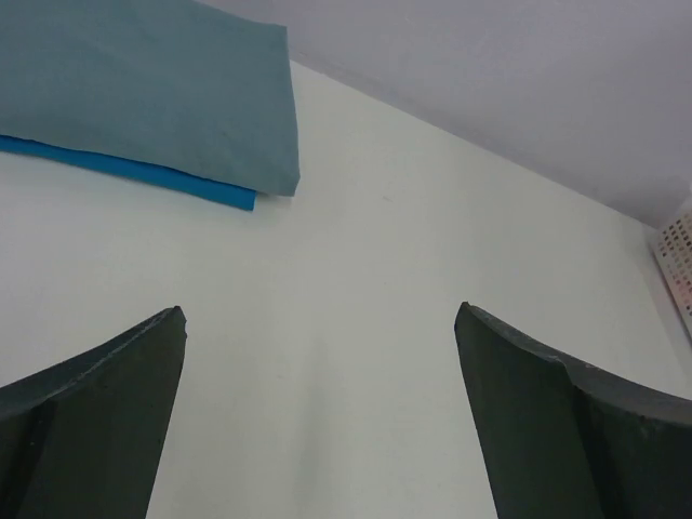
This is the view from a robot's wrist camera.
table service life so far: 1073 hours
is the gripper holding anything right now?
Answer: No, the jaws are open with nothing between them.
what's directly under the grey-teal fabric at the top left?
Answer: A bright blue layer is directly under it, with its edge sticking out.
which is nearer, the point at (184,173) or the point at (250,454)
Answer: The point at (250,454)
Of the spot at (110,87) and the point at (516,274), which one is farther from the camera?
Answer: The point at (516,274)
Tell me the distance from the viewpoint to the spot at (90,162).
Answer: 368 mm
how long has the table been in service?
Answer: 1073 hours
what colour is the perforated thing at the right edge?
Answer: white or off-white
